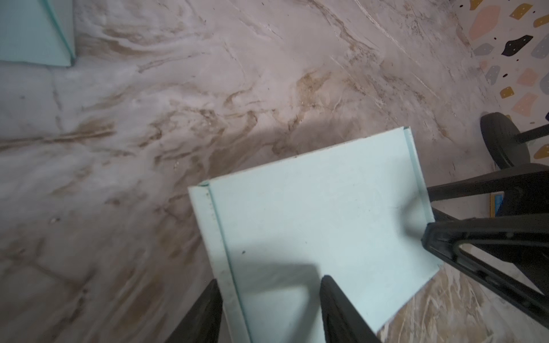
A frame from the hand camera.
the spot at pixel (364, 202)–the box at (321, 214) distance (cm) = 3.3
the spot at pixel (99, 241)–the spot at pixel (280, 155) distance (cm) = 12.8
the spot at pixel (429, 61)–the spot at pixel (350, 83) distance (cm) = 22.0
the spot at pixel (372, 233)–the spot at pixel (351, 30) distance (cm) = 26.9
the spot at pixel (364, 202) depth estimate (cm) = 11.5
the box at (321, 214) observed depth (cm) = 10.1
